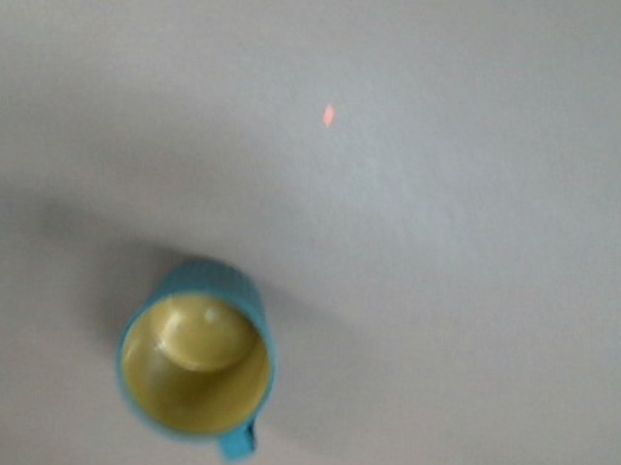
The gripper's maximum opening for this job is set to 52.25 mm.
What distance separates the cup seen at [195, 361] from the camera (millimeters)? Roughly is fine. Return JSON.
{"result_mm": 407}
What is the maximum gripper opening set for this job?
52.25 mm
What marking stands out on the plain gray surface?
There is a small pinkish-orange, diamond-shaped spot on it.
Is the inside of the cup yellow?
Yes, it's yellow.
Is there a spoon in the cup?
No, there is no spoon in the cup.
